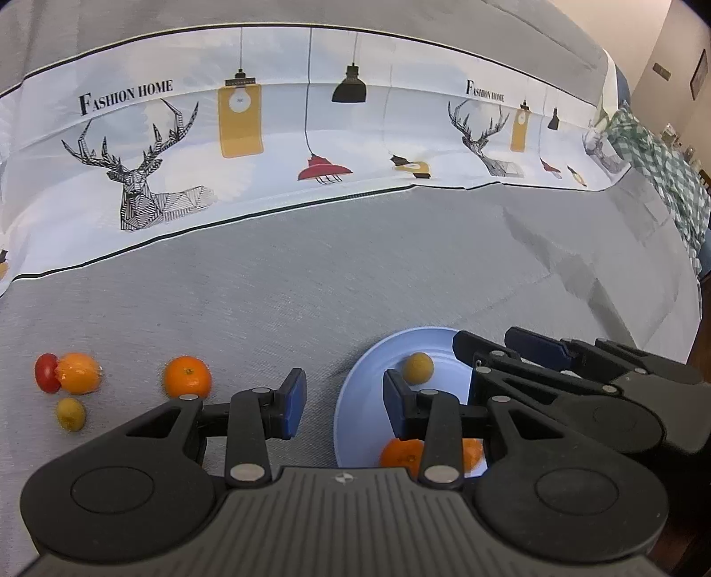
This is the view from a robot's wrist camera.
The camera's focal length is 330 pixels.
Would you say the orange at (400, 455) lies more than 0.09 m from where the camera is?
yes
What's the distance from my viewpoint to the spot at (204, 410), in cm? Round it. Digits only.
9
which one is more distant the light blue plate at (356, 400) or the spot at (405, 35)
spot at (405, 35)
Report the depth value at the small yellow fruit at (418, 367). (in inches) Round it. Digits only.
11
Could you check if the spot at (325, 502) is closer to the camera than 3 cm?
no
